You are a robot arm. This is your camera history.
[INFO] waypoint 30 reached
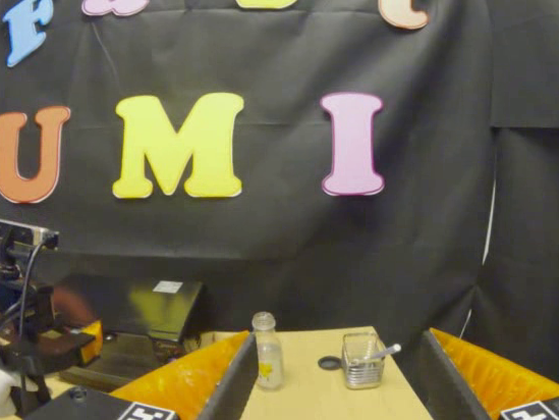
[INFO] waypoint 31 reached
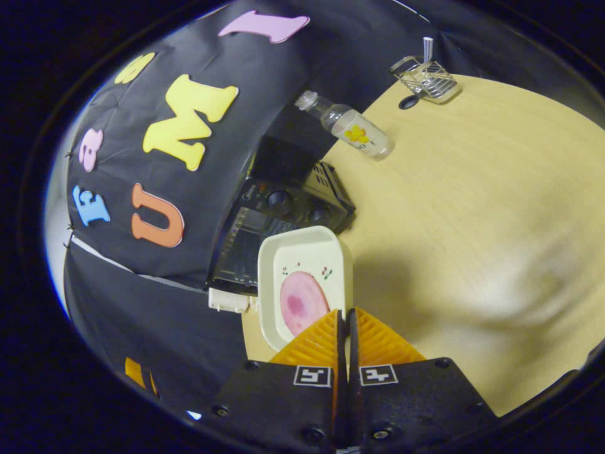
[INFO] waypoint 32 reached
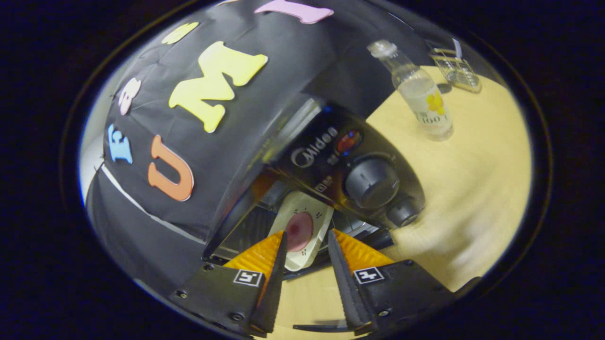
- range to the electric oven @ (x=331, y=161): 82 mm
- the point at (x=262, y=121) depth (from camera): 454 mm
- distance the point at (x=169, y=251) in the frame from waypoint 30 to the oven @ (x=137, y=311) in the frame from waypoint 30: 331 mm
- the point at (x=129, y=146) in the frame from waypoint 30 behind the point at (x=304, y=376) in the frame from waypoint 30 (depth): 213 mm
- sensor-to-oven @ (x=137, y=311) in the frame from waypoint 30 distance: 510 mm
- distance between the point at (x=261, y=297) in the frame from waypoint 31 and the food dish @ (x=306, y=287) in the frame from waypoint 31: 70 mm
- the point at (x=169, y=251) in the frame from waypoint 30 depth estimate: 830 mm
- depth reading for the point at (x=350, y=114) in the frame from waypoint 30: 809 mm
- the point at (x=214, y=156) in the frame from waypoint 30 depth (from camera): 816 mm
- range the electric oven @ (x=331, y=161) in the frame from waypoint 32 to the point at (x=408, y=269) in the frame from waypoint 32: 88 mm
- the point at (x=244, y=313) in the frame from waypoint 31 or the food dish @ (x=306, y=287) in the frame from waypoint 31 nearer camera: the food dish @ (x=306, y=287) in the frame from waypoint 31
